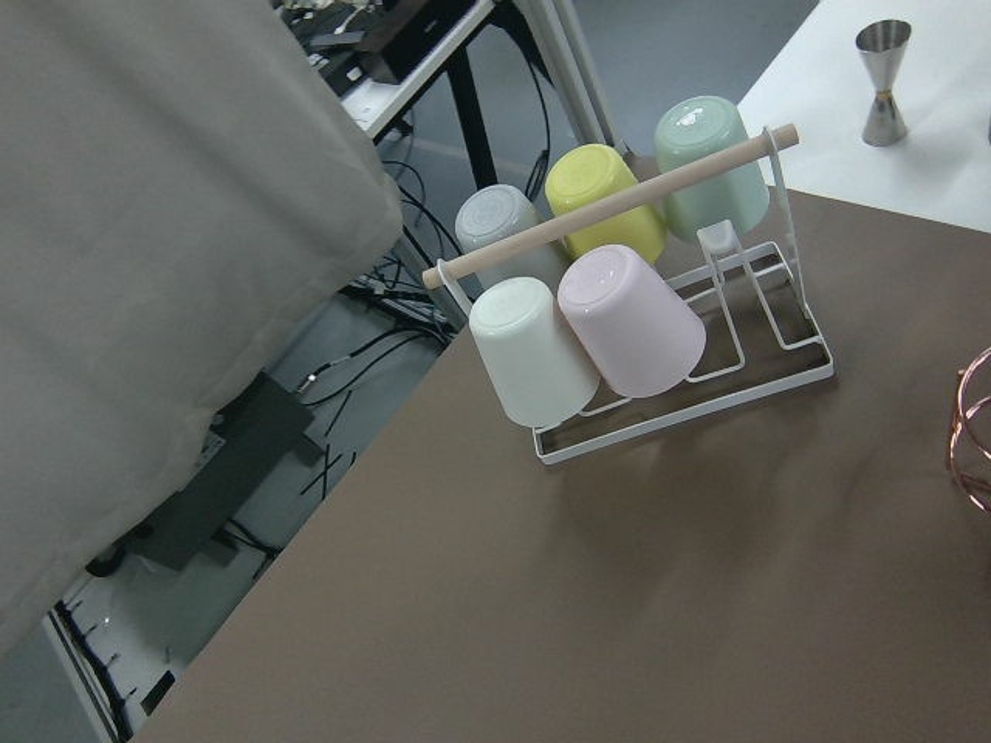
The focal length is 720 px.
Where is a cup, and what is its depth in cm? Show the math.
Pixel: (635, 325)
Opposite edges: (572, 265), (682, 380)
Span in the image = sqrt((682 - 572)^2 + (380 - 265)^2) = 159 px
True span ≈ 10.3 cm
Distance = focal length * true span / span in the image = 720 * 10.3 / 159 = 46.6 cm
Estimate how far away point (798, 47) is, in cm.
91.0
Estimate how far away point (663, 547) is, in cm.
50.0
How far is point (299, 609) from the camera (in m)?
0.61
